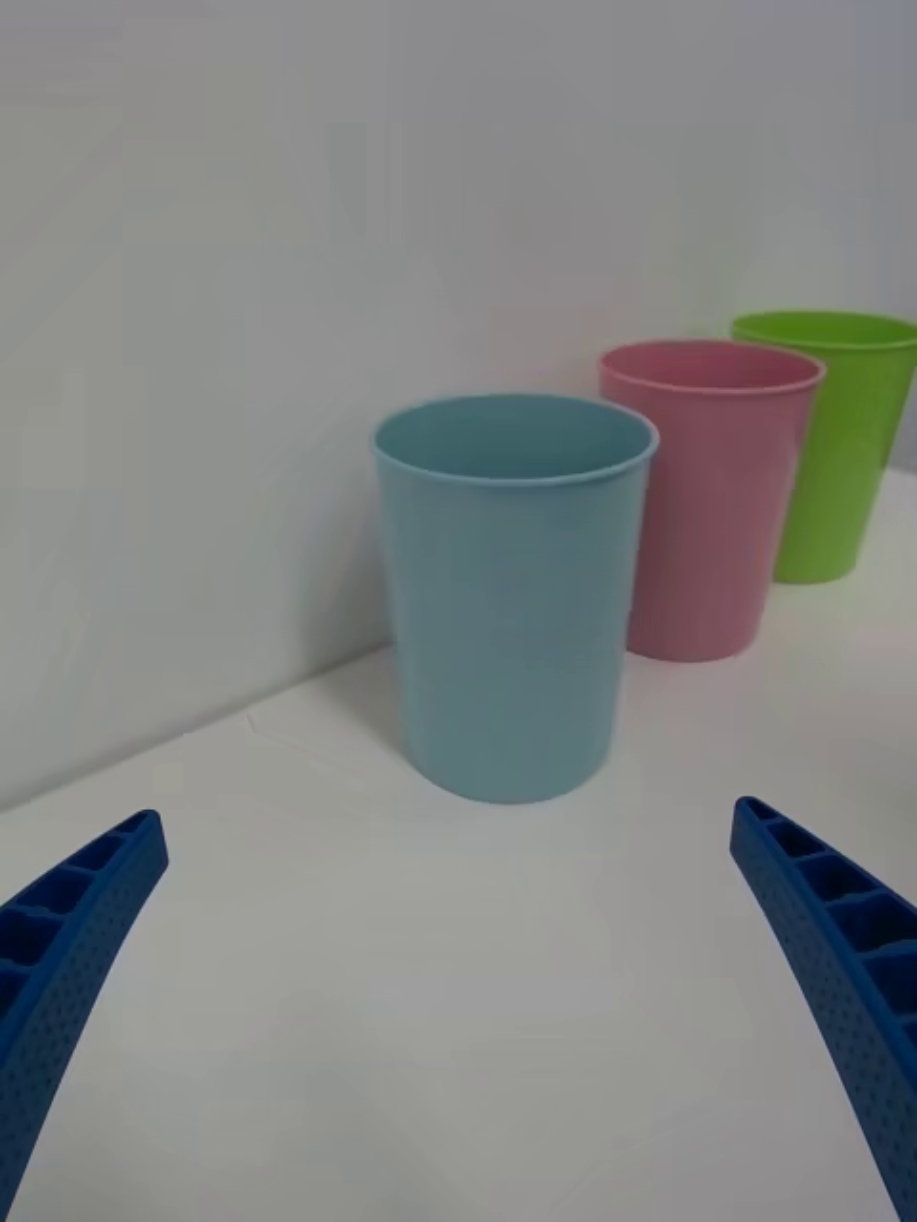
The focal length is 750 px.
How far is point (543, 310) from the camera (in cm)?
59.8
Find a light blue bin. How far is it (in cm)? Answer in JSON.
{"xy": [507, 610], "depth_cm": 40.5}
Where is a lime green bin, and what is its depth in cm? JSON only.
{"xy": [831, 449], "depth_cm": 64.1}
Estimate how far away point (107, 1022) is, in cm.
36.8
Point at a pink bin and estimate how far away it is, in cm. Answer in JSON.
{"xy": [700, 508], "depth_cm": 54.8}
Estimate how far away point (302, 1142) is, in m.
0.320
